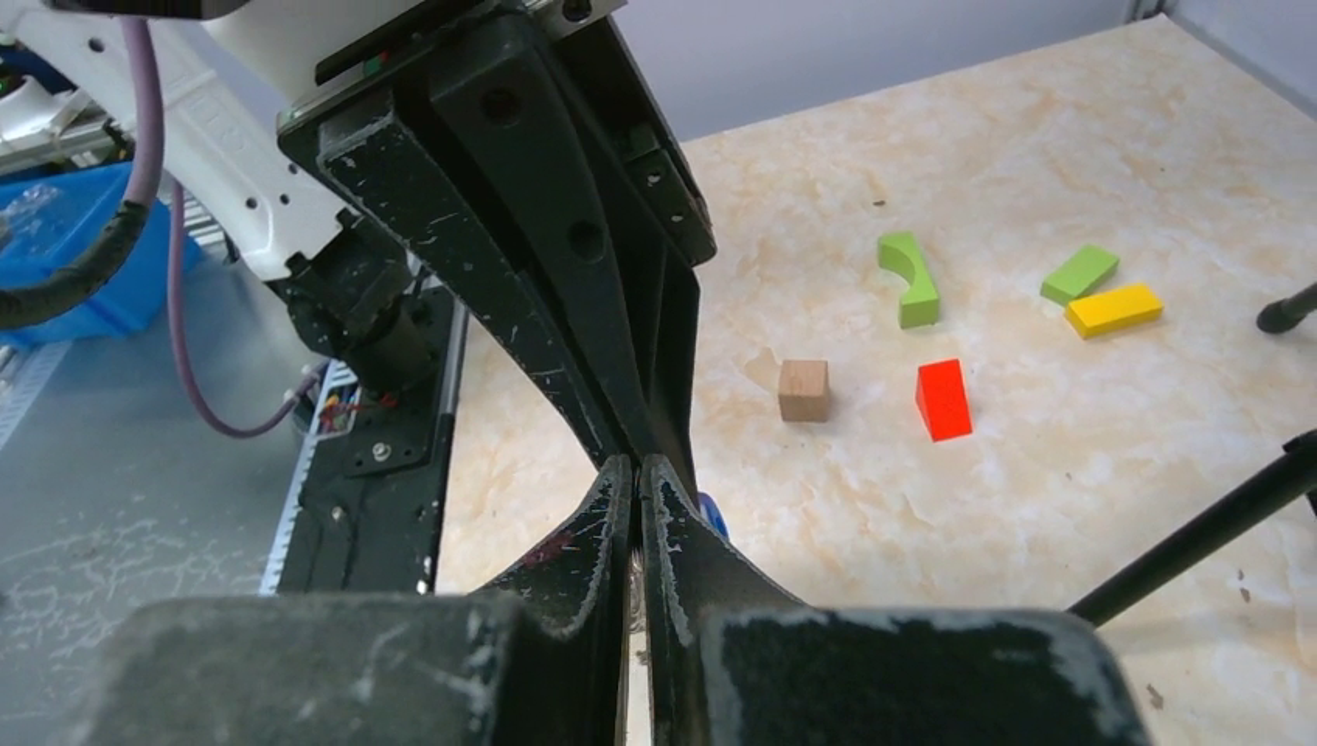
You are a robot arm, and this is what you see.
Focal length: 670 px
### Which side is the curved green block at (898, 247) on compared to the yellow block at (1122, 306) in the image, right or left?
Left

### For grasp planning: is the width of the wooden cube at (802, 384) less than 3.1 inches? Yes or no?
Yes

### Pretend the robot grabs the yellow block at (1122, 306) and brings it to the wooden cube at (802, 384). Does the gripper carry it left or right in the frame?
Left

